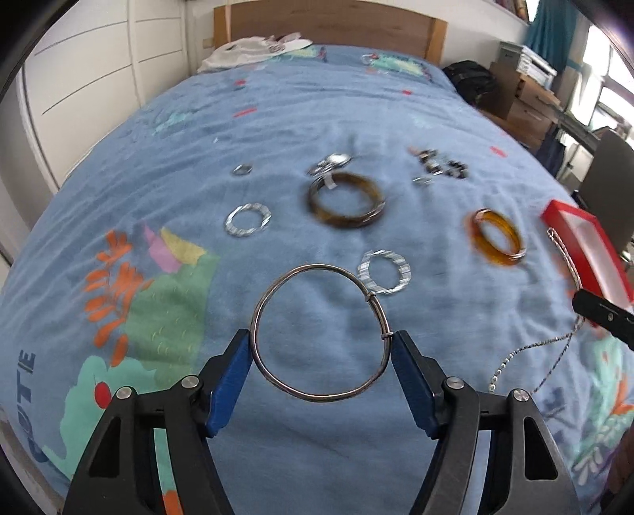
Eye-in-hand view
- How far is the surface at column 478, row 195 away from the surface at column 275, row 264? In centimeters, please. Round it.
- approximately 26 cm
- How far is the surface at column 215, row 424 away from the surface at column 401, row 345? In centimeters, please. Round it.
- approximately 8 cm
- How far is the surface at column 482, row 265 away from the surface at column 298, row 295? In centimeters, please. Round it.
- approximately 17 cm
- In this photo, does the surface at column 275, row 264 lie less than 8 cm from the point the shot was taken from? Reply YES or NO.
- NO
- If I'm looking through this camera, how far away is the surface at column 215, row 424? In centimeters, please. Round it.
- approximately 6 cm
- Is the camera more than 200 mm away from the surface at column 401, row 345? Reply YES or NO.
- NO
